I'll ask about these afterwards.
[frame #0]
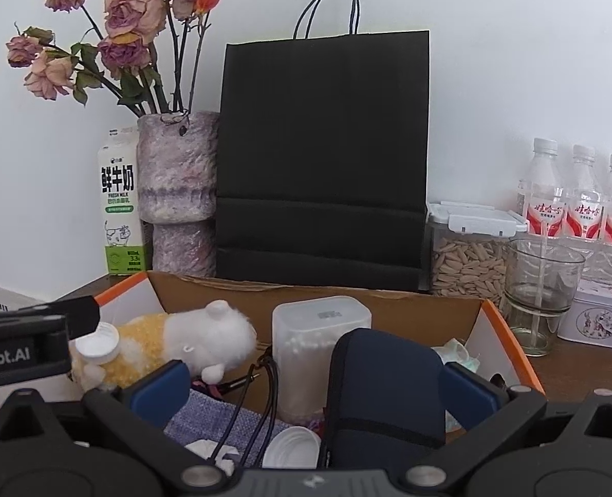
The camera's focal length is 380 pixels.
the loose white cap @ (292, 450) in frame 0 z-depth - 19 cm.
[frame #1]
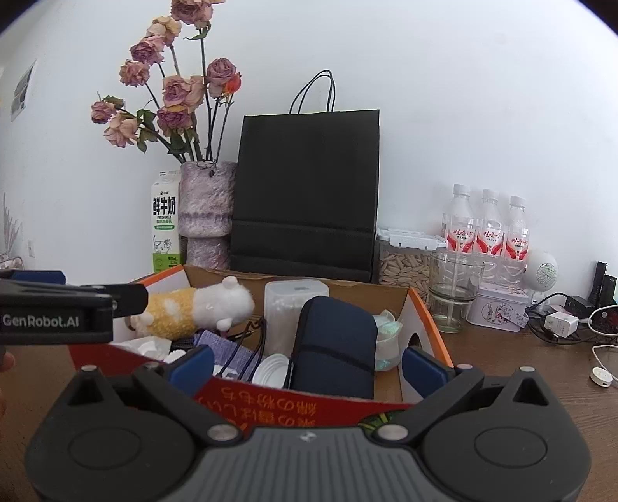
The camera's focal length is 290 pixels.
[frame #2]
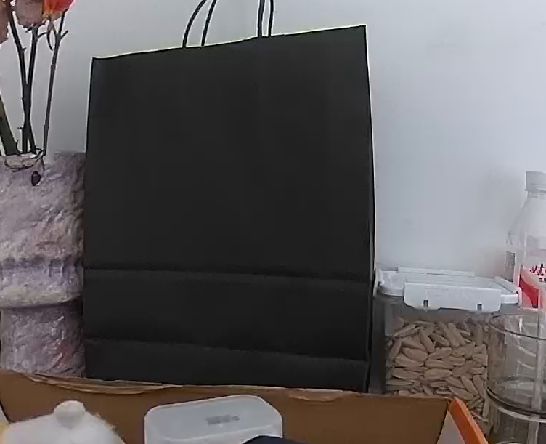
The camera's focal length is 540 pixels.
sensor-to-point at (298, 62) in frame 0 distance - 41 cm.
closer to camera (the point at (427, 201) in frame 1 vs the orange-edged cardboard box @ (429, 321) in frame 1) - The orange-edged cardboard box @ (429, 321) in frame 1.
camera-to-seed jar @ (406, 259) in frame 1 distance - 45 cm.
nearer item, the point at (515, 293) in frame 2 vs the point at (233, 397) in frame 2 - The point at (233, 397) in frame 2.
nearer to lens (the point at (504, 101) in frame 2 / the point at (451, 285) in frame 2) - The point at (451, 285) in frame 2.
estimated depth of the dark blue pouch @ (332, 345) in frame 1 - 22 cm.
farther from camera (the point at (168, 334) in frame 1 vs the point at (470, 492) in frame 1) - The point at (168, 334) in frame 1.
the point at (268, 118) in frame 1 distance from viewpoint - 48 cm.
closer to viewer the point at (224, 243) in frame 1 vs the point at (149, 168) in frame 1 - The point at (224, 243) in frame 1.
